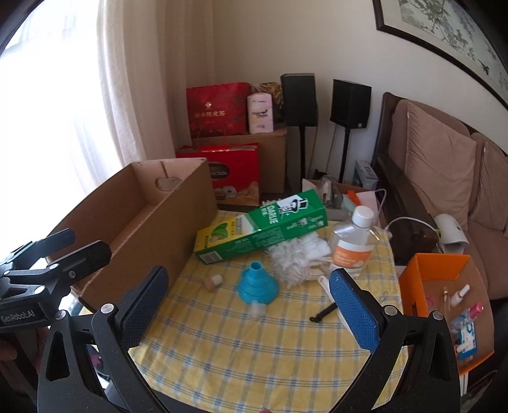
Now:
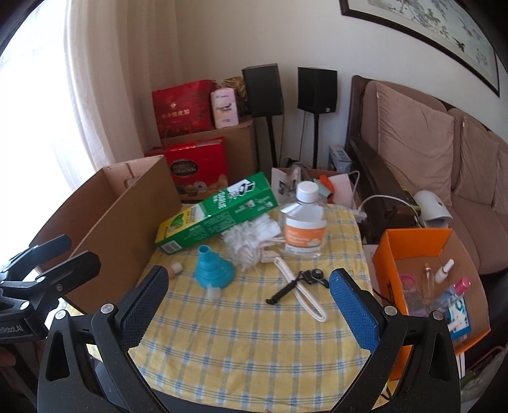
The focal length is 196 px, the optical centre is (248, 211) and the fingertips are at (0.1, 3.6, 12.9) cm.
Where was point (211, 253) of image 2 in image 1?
[262, 270]
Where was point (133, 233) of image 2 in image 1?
[171, 241]
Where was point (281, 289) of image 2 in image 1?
[325, 307]
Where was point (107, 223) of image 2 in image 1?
[147, 229]
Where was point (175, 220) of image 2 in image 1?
[217, 229]
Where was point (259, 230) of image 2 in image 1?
[308, 248]
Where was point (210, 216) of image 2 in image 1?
[260, 231]
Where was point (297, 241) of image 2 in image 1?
[343, 262]
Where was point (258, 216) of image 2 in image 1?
[307, 234]
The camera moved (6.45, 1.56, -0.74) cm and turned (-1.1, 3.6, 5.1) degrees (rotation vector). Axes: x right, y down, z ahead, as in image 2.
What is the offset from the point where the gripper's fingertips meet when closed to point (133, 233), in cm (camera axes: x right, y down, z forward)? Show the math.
Match in image 1: (171, 241)
Lens distortion: too large to triangulate
Depth ≈ 30.3 cm
Right of the camera ≈ -20.5 cm
Down from the camera ≈ 4.1 cm
Offset = (right, down, depth) - fingertips = (-20.5, 4.1, 30.3) - (0.1, 3.6, 12.9) = (-20.6, 0.5, 17.4) cm
Would the fingertips close on that exact spot? no
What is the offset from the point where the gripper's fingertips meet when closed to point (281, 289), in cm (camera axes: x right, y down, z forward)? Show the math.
Match in image 1: (325, 307)
Lens distortion: too large to triangulate
Depth ≈ 26.7 cm
Right of the camera ≈ 4.7 cm
Down from the camera ≈ 11.4 cm
Offset = (right, down, depth) - fingertips = (4.7, 11.4, 26.7) - (0.1, 3.6, 12.9) = (4.6, 7.8, 13.8) cm
Would the fingertips close on that exact spot? no
